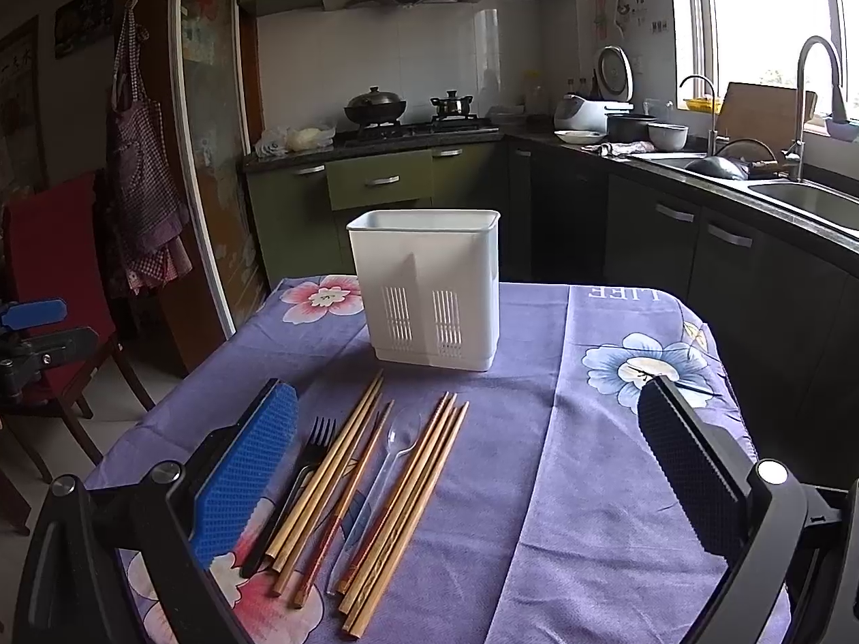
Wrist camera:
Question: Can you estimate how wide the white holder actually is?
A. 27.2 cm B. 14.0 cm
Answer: B

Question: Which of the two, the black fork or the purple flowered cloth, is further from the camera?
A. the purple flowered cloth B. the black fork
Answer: B

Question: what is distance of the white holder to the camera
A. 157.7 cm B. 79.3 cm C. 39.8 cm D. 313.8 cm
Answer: C

